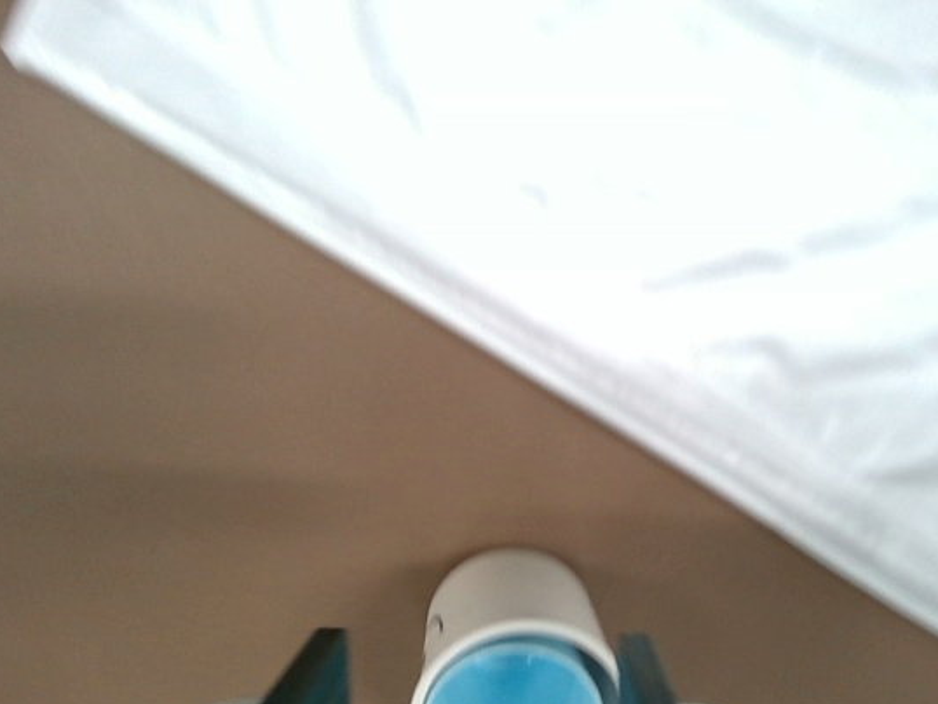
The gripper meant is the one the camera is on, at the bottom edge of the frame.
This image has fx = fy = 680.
> What's the straight-line gap from fingertip to the white cloth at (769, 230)? [cm]
approximately 25.5 centimeters
